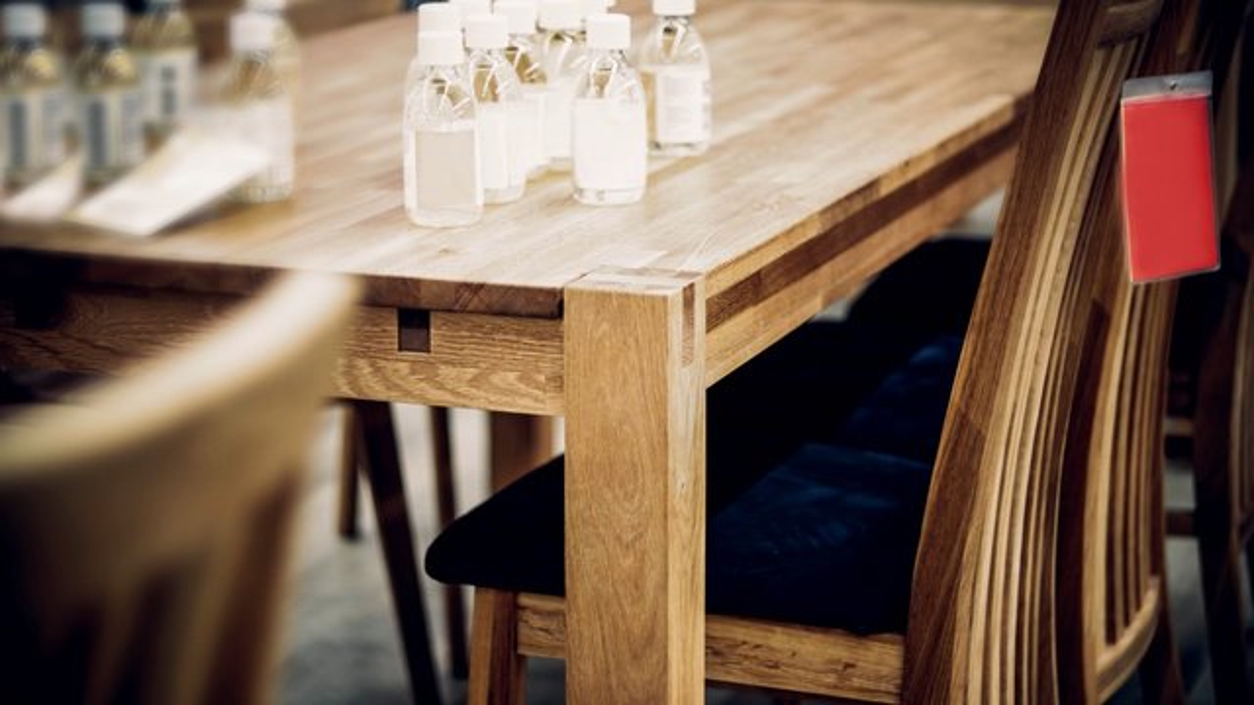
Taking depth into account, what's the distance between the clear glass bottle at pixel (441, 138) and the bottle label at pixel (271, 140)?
0.18 m
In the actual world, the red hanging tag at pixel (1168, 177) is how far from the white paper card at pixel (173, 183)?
0.79 m
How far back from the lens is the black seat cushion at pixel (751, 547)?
2.39 m
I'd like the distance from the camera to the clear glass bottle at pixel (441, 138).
2.30 m
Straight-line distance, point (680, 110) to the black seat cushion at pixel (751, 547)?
0.42 m
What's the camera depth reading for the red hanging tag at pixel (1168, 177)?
2.45 m
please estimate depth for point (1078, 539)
2.57 m
